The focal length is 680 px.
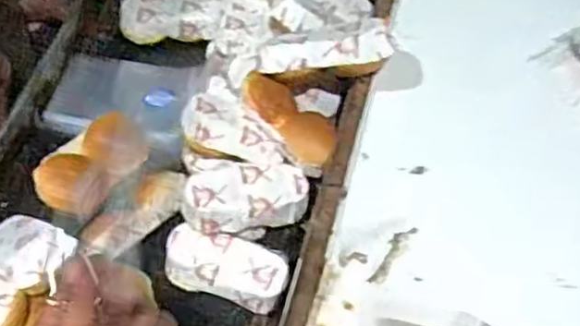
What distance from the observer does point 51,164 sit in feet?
2.516

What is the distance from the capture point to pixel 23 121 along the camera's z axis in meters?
0.814

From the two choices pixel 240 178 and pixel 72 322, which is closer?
pixel 72 322

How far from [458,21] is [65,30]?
1.699ft

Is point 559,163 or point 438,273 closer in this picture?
point 438,273

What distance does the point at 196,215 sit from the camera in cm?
72.7

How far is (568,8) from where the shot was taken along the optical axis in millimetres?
917

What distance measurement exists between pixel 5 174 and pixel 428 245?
49.2 centimetres

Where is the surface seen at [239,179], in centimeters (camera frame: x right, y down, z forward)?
(-5.6, 1.8, 74.6)

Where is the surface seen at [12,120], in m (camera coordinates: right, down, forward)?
(-0.333, -0.051, 0.801)

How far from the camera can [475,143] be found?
2.604 feet

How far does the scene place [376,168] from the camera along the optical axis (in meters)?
0.731

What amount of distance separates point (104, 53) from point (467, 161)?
0.515 meters

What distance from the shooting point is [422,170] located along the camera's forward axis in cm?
73.9

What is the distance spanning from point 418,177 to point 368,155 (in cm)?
5.7

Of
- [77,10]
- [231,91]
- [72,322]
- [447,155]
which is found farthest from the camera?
[77,10]

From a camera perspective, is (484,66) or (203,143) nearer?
(203,143)

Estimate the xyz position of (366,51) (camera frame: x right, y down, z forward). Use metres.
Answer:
(0.082, -0.121, 0.754)

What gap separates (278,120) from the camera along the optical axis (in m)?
0.783

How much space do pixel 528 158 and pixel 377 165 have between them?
0.187 metres

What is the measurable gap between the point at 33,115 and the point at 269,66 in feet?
1.001

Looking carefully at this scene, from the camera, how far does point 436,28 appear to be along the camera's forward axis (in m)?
0.879

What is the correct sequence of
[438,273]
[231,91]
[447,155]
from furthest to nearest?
[231,91]
[447,155]
[438,273]
